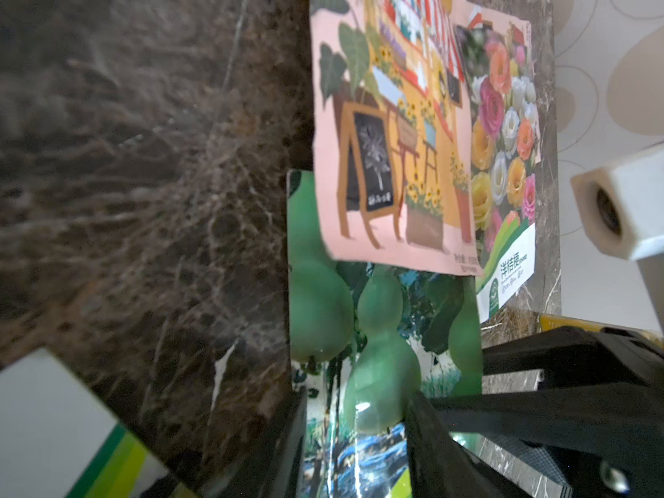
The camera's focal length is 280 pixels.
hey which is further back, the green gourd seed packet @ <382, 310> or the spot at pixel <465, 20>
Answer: the spot at pixel <465, 20>
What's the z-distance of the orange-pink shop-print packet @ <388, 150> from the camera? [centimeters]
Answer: 9.9cm
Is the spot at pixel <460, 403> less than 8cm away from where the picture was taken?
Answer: no
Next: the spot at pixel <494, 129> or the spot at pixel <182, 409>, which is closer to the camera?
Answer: the spot at pixel <182, 409>
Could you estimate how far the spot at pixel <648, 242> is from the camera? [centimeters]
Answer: 8.4cm
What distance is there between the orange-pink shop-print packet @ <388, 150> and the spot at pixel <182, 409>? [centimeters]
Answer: 9.8cm
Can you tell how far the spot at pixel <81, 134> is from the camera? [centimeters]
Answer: 6.5cm
